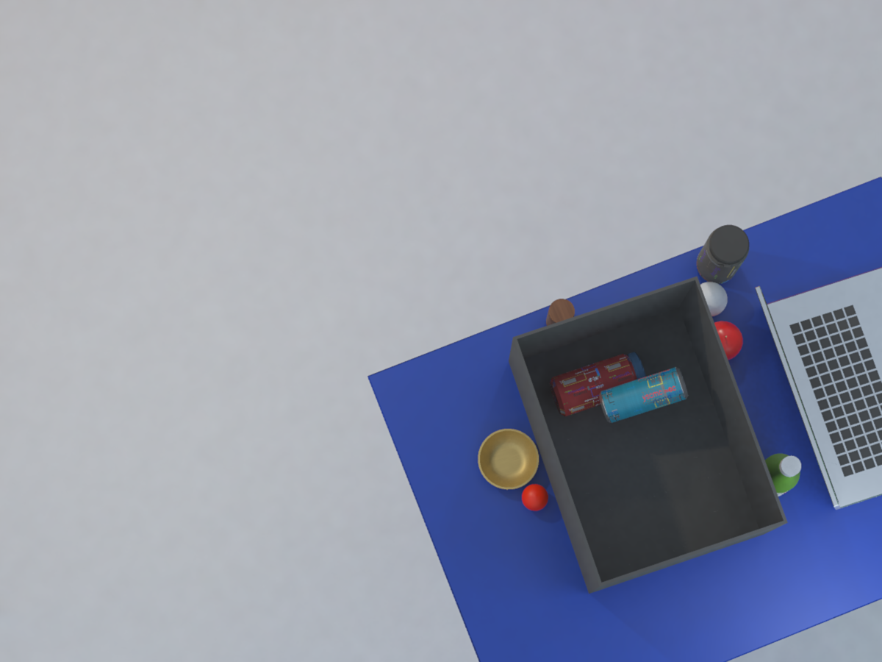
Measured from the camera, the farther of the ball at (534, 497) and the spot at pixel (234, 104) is the spot at pixel (234, 104).
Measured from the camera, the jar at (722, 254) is 302cm away.
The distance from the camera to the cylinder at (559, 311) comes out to 307cm.
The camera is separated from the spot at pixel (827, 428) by 311cm.
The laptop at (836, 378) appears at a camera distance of 312cm.
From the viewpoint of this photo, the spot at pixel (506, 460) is 311cm away.
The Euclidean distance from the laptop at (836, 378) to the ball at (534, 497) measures 54cm.
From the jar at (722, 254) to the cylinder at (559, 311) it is 27cm.
